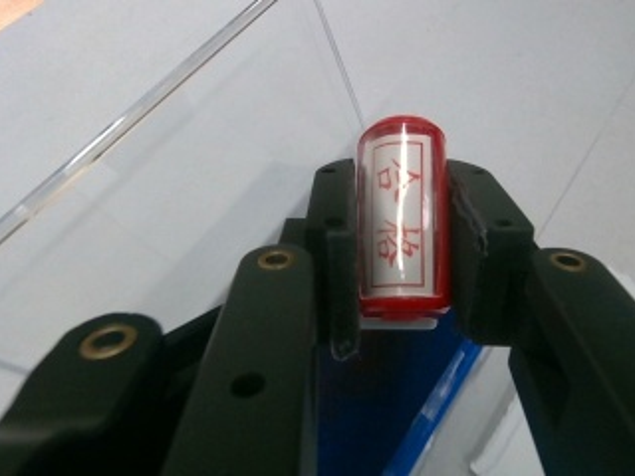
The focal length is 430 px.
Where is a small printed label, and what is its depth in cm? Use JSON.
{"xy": [395, 153], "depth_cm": 9.9}
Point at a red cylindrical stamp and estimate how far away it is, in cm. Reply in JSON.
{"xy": [401, 181], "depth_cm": 9.8}
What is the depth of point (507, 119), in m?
0.23
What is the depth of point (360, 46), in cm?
24.0
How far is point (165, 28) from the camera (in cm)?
23.7
